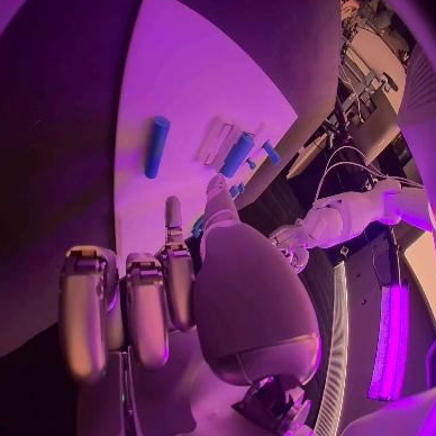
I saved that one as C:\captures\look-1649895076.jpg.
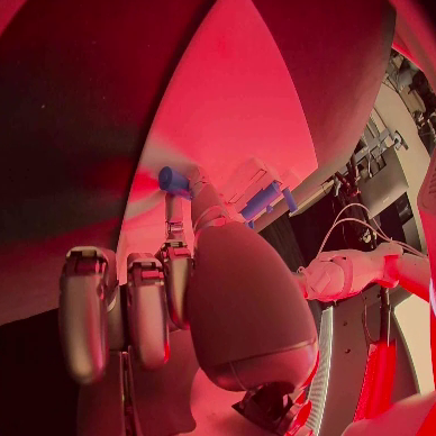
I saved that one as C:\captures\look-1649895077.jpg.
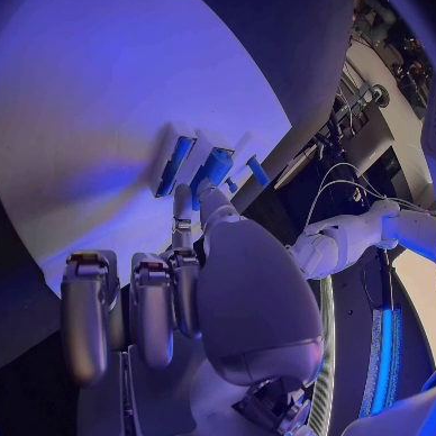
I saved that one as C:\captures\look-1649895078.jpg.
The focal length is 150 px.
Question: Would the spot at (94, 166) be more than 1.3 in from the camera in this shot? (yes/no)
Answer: yes

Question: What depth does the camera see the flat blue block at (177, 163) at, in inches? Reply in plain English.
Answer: The camera depth at the flat blue block at (177, 163) is 4.5 in.

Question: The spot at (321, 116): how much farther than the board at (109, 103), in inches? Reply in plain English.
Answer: In this image, the spot at (321, 116) is behind the board at (109, 103) by roughly 12.8 in.

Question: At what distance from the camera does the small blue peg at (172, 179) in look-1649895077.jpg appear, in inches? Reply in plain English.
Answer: Along the camera's viewing axis, the small blue peg at (172, 179) in look-1649895077.jpg is 4.1 in out.

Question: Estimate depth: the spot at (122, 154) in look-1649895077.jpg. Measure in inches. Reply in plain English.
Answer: The z-distance from the camera to the spot at (122, 154) in look-1649895077.jpg is 3.0 in.

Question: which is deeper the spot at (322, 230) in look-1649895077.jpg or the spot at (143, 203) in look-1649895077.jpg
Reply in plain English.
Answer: Between the spot at (322, 230) in look-1649895077.jpg and the spot at (143, 203) in look-1649895077.jpg, the more distant from the lens is the spot at (322, 230) in look-1649895077.jpg.

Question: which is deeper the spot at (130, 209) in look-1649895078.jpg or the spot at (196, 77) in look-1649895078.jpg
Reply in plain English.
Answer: From the camera's viewpoint, the farther of the spot at (130, 209) in look-1649895078.jpg and the spot at (196, 77) in look-1649895078.jpg is the spot at (130, 209) in look-1649895078.jpg.

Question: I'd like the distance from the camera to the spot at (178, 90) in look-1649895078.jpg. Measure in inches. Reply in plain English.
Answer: The spot at (178, 90) in look-1649895078.jpg sits 3.2 in from the camera.

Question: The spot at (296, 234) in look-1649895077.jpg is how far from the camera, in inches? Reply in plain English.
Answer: The camera is separated from the spot at (296, 234) in look-1649895077.jpg by 98.6 in.

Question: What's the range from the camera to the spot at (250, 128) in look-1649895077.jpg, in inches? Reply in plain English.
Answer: The camera sees the spot at (250, 128) in look-1649895077.jpg at a depth of 4.5 in.

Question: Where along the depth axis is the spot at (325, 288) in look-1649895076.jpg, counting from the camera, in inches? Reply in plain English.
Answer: The distance between the lens and the spot at (325, 288) in look-1649895076.jpg is 76.3 in.

